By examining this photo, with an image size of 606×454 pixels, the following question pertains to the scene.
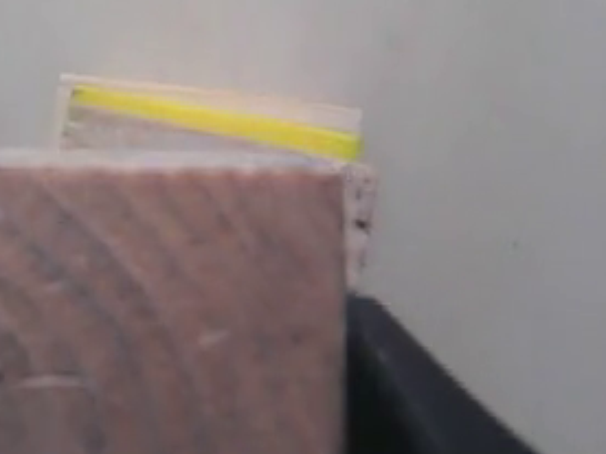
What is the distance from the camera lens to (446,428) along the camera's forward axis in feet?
0.315

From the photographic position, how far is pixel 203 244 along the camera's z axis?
10.7cm

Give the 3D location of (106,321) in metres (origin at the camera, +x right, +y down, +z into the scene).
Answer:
(-0.019, 0.009, 0.106)

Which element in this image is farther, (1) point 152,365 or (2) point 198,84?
(2) point 198,84

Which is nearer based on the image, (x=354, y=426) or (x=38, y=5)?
(x=354, y=426)

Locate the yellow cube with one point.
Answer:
(211, 121)

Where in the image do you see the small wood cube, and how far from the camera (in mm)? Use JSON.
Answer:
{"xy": [146, 367], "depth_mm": 105}

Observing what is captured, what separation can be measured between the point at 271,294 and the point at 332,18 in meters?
0.265

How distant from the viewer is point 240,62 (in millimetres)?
359

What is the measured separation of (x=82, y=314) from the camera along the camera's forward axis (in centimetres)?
10.5

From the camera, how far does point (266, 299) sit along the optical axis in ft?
0.355

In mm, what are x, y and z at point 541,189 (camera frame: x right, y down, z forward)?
(76, -13, 370)

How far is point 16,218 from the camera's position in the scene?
0.104m

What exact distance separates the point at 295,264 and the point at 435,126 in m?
0.263

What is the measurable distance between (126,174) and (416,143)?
0.874 ft

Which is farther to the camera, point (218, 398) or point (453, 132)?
point (453, 132)

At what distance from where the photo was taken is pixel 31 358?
0.341 feet

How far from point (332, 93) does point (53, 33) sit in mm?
96

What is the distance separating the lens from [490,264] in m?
0.369
